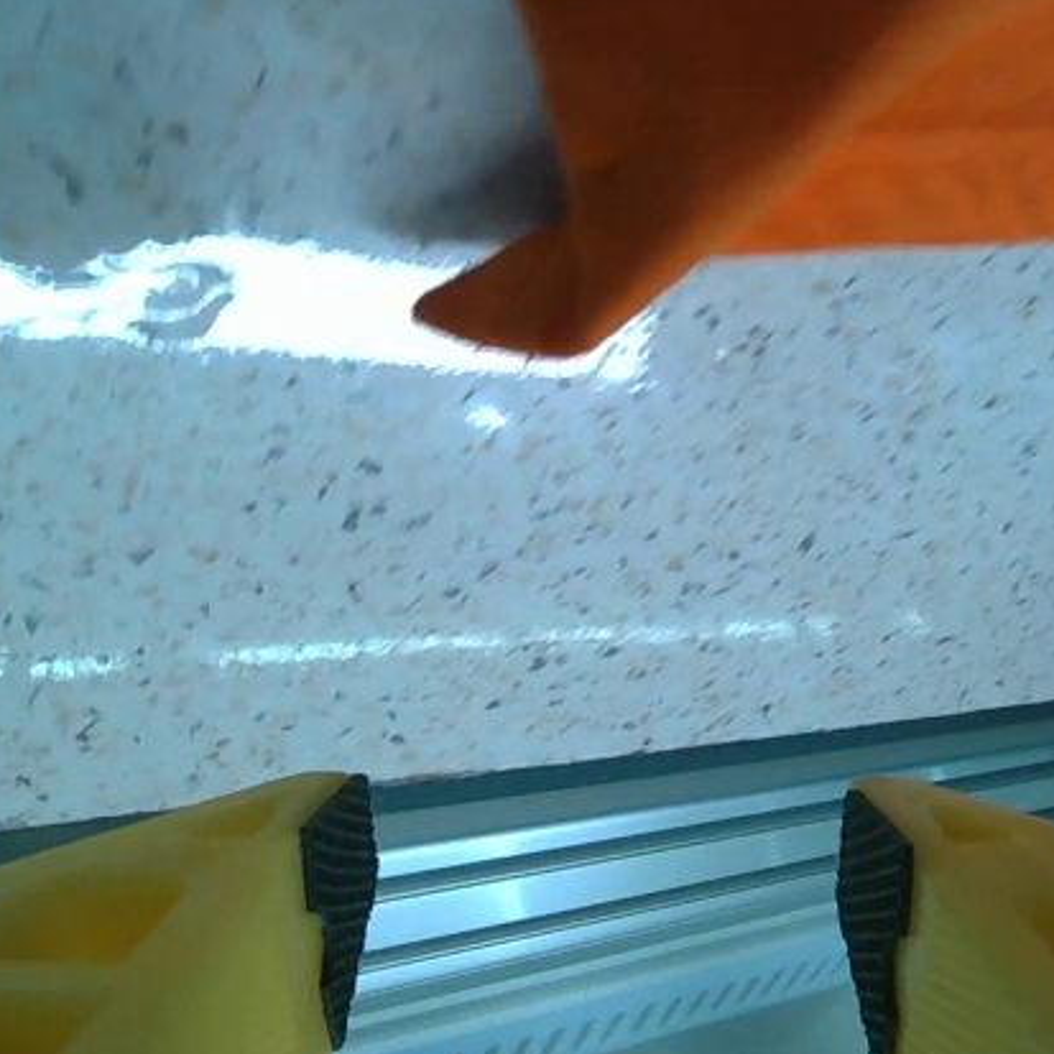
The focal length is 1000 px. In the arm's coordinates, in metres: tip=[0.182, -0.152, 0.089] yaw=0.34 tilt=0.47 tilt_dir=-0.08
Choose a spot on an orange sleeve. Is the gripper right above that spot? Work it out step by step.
Orange sleeve: pixel (894, 49)
Spot straight below the gripper: (384, 396)
Gap right in the image ≈ 0.063 m
Gap up in the image ≈ 0.049 m
Image right, in the arm's axes = (cos(yaw), sin(yaw)) = (cos(0.34), sin(0.34)) = (0.943, 0.333)
Image up, in the arm's axes = (-sin(yaw), cos(yaw)) = (-0.333, 0.943)
Move = gap right × image right + gap up × image up = 0.063 × (0.943, 0.333) + 0.049 × (-0.333, 0.943) = (0.043, 0.067) m
New position = tip + move = (0.182, -0.152) + (0.043, 0.067) = (0.225, -0.085) m
Length of the move = √(0.043² + 0.067²) = 0.080 m
Lined up (within 0.02 m)? 0.080 ≥ 0.02, so no
